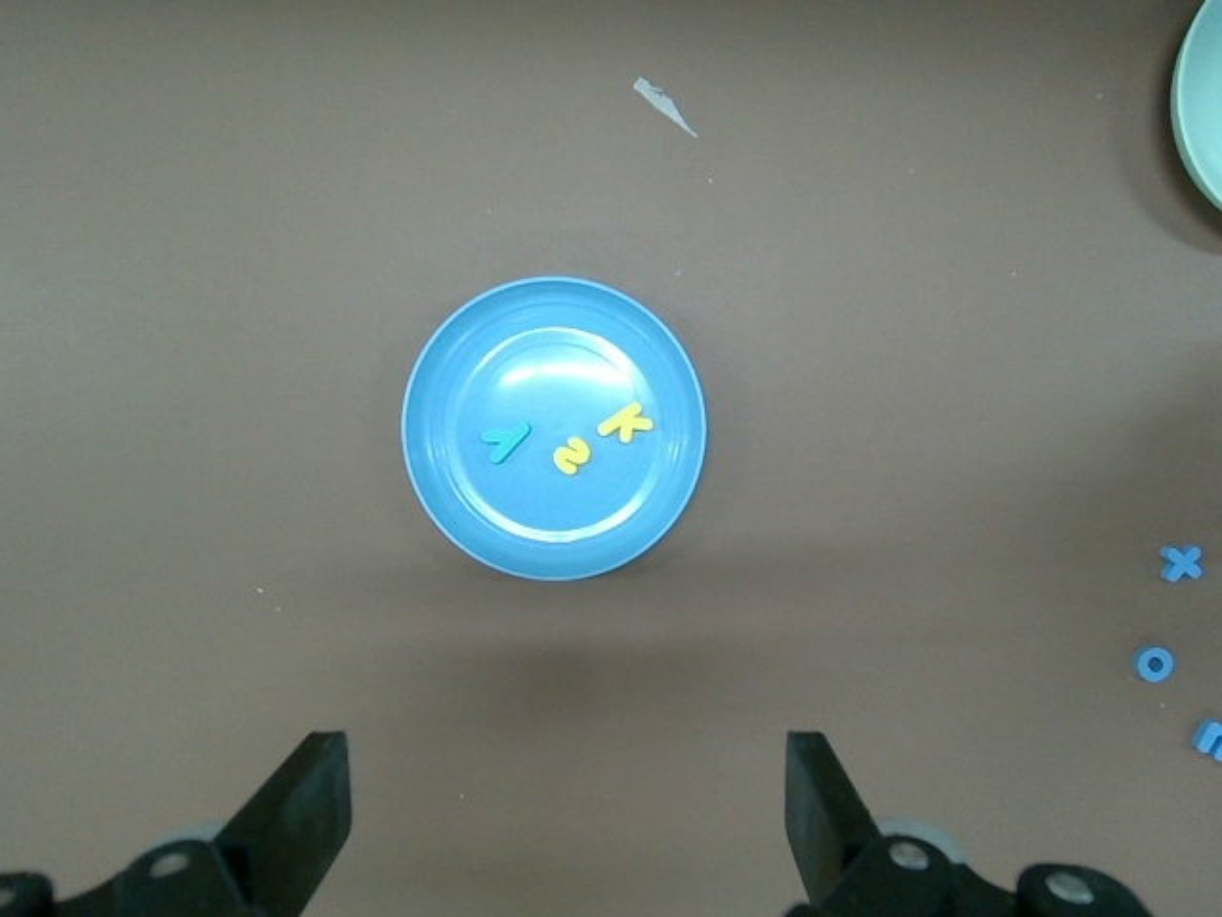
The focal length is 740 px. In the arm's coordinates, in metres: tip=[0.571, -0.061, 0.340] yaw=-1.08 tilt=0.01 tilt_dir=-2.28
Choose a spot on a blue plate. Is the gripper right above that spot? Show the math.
Blue plate: at (554, 405)
Where the gripper would land: (600, 509)
Offset right in the picture: about -0.029 m
Offset up in the picture: about 0.070 m
Picture right, in the arm's axes = (cos(yaw), sin(yaw)) = (cos(-1.08), sin(-1.08)) = (0.471, -0.882)
Picture up, in the arm's axes = (-sin(yaw), cos(yaw)) = (0.882, 0.471)
Move = offset right * picture right + offset up * picture up = -0.029 * (0.471, -0.882) + 0.070 * (0.882, 0.471) = (0.048, 0.059) m
Target = tip + move = (0.571, -0.061) + (0.048, 0.059) = (0.619, -0.002) m
Length of the move = sqrt(0.048^2 + 0.059^2) = 0.076 m
Lined up (within 0.02 m)? 0.076 >= 0.02, so no
